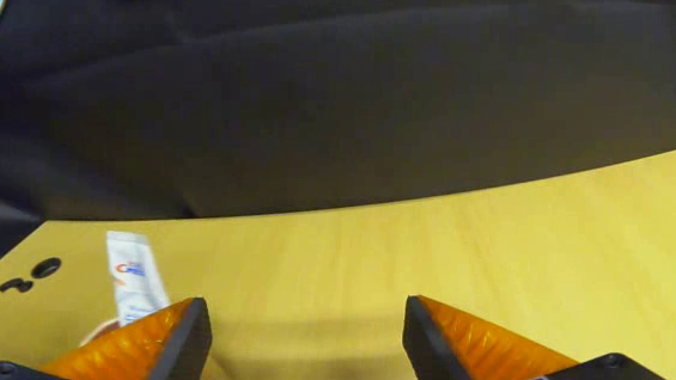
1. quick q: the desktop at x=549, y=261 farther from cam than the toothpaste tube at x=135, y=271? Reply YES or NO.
YES.
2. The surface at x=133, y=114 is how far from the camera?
Estimated at 35.1 centimetres.
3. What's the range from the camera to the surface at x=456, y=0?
27.6 centimetres, roughly.
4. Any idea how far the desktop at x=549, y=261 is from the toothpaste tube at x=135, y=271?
That's roughly 33.5 centimetres.
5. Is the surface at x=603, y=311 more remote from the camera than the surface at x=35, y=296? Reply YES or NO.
NO.
